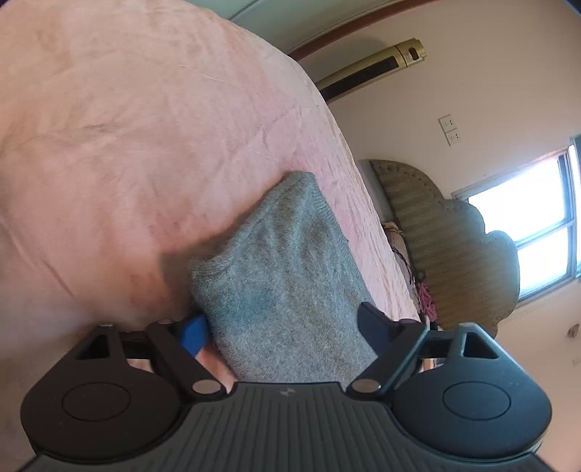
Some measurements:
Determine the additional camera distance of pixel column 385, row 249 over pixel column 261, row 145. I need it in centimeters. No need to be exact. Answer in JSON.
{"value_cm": 46}

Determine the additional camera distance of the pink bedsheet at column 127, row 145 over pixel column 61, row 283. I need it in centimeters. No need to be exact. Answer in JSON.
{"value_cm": 5}

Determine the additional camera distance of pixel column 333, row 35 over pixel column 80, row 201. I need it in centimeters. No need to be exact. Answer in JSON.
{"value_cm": 105}

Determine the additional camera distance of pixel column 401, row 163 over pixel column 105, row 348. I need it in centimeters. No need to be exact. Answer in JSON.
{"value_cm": 129}

